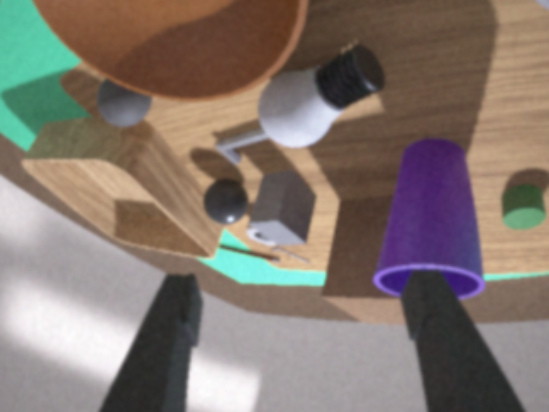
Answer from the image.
true distance the block at (283, 209) to the box at (361, 261): 7 centimetres
distant one of the bulb at (317, 95), the ball at (121, 104): the ball
camera-to-cup at (432, 221) distance: 18 centimetres
depth of the box at (361, 261): 27 centimetres
the cup at (432, 221) → the hex key at (239, 139) length: 15 centimetres
3D distance between the bulb at (317, 95) and the ball at (121, 104): 13 centimetres
depth to the hex key at (239, 139): 26 centimetres
the block at (283, 209) observed depth: 28 centimetres
